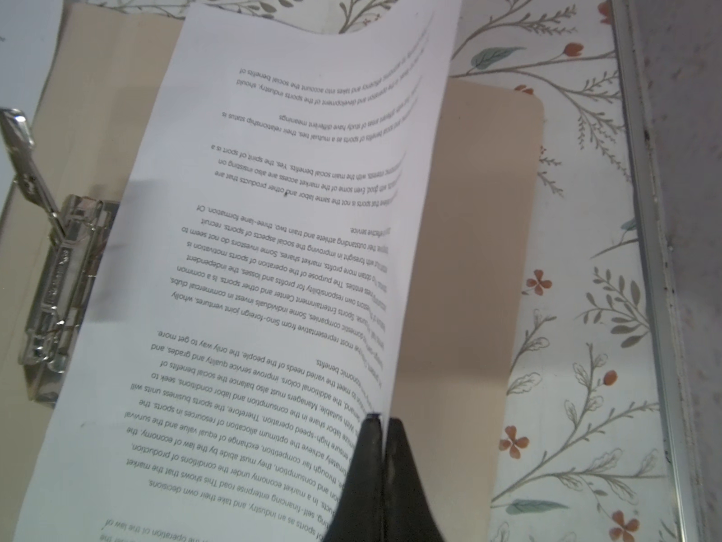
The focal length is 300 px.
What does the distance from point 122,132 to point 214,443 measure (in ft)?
0.54

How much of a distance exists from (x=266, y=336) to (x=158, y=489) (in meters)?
0.08

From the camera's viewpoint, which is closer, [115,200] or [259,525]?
[259,525]

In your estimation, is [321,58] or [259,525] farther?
[321,58]

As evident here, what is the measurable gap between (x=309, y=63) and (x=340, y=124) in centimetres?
4.1

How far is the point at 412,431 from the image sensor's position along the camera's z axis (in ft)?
0.49

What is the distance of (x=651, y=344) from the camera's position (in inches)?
5.69

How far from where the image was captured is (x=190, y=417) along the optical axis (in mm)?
156

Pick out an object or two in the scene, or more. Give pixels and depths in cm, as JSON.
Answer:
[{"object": "sheet", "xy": [281, 235], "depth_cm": 16.1}]

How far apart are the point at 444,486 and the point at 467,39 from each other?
0.23 meters

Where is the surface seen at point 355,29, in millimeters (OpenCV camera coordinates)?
(-2, -132, 174)

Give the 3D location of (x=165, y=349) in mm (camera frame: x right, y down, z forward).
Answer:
(-96, 36, 160)

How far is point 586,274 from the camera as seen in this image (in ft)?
0.49

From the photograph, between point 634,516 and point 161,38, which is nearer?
point 634,516

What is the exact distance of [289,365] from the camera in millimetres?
156

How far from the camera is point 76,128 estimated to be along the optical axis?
179 millimetres

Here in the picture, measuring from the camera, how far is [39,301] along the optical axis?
0.15 m

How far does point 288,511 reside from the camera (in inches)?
5.91
